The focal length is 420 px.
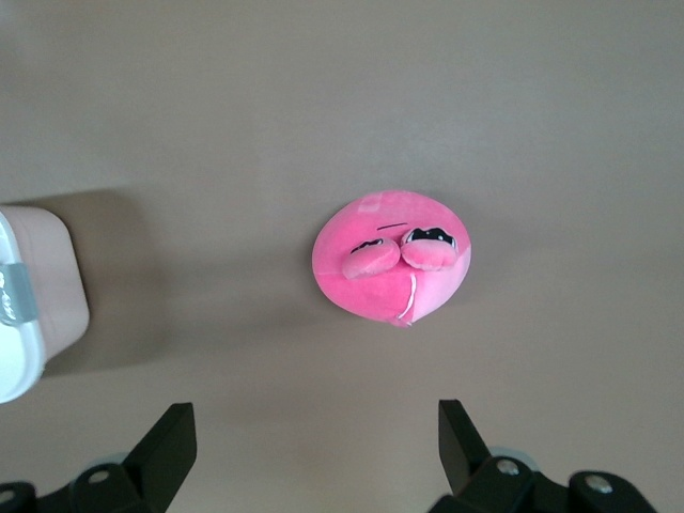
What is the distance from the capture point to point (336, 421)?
0.618m

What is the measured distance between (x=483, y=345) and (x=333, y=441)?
0.266 meters

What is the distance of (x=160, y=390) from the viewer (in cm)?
61.3

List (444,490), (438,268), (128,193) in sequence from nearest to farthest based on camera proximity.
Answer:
(438,268) < (128,193) < (444,490)

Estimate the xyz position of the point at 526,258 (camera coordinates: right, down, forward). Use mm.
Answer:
(254, 0, 576)

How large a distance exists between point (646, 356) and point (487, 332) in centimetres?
23.5

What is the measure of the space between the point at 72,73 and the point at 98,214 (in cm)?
18.8

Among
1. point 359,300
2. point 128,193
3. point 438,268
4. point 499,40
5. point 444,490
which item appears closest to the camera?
point 438,268

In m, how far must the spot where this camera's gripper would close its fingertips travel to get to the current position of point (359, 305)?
0.314

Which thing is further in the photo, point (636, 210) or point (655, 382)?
point (655, 382)

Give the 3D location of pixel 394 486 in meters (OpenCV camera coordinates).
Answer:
(0.078, 0.353, 0.634)

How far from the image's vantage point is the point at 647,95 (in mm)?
540

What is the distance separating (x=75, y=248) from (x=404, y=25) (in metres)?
0.544

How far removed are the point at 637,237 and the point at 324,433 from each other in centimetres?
52.9

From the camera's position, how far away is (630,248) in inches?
22.53

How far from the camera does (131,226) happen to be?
57.5cm

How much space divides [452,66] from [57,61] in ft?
1.711

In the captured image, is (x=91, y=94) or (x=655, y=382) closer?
(x=91, y=94)

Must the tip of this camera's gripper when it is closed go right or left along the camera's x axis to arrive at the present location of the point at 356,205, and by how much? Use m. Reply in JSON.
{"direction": "right", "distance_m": 0.025}

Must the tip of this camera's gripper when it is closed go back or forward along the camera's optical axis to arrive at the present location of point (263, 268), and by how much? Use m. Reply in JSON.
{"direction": "forward", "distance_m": 0.419}

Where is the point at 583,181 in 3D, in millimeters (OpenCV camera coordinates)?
(325, -105, 559)

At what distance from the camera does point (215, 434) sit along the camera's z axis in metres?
0.623

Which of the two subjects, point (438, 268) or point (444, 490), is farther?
point (444, 490)

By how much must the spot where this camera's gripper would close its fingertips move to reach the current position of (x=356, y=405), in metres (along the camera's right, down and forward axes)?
(0.028, 0.159, 0.450)

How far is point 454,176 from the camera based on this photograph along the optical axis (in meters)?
0.560

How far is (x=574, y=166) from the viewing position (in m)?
0.556

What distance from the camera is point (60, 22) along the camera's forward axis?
0.535 metres
